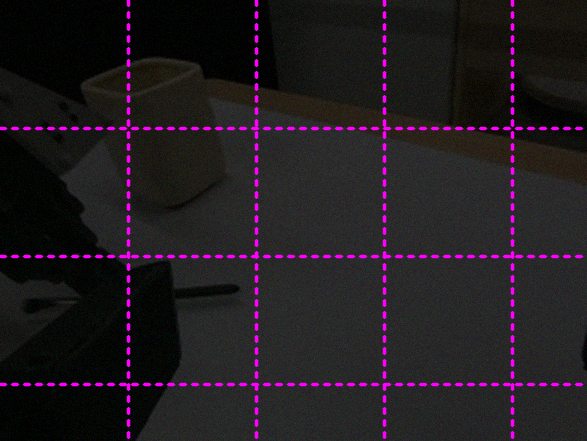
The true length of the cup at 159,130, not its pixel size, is 13 centimetres.
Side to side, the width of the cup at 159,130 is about 9 centimetres.
